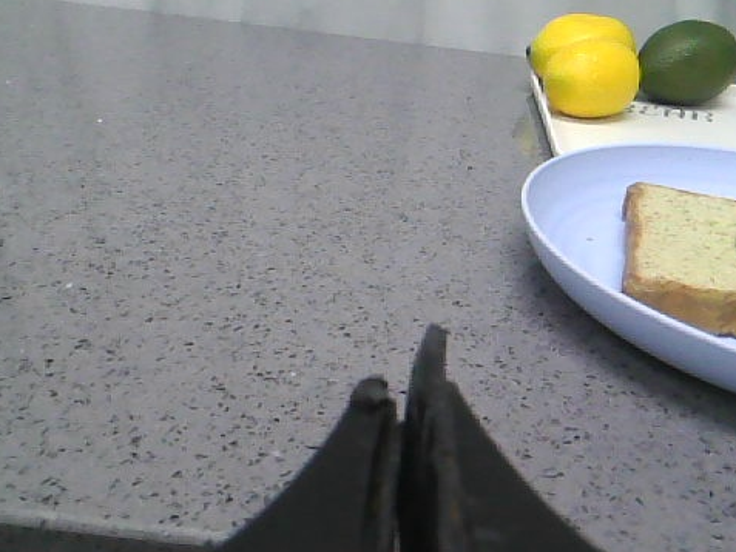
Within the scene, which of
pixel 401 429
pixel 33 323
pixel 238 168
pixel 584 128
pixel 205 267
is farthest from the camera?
pixel 584 128

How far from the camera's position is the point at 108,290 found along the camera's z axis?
291mm

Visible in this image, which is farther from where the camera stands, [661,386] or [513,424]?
[661,386]

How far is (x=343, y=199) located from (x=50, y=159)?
0.15 metres

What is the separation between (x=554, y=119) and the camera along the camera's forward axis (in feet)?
1.77

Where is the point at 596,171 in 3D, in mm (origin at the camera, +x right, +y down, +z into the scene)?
(118, -54, 385)

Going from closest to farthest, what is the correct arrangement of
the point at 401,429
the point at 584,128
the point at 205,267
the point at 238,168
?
the point at 401,429
the point at 205,267
the point at 238,168
the point at 584,128

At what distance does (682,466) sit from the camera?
8.78 inches

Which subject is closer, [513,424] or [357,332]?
[513,424]

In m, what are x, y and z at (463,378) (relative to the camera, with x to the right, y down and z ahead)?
(0.032, 0.035, 0.255)

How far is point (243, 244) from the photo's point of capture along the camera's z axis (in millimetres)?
332

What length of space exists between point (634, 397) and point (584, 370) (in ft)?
0.07

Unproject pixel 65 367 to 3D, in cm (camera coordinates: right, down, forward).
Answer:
(-9.5, 2.9, 24.7)

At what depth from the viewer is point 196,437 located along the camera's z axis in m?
0.22

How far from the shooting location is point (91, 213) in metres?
0.35

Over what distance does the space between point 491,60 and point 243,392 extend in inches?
21.65

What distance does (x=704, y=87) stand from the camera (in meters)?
0.58

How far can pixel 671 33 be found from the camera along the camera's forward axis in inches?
22.90

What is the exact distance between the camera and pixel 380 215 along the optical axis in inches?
14.62

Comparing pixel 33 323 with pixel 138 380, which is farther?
pixel 33 323

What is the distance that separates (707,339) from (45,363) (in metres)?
0.21

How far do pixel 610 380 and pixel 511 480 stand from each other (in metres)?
0.19

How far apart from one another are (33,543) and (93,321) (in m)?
0.09
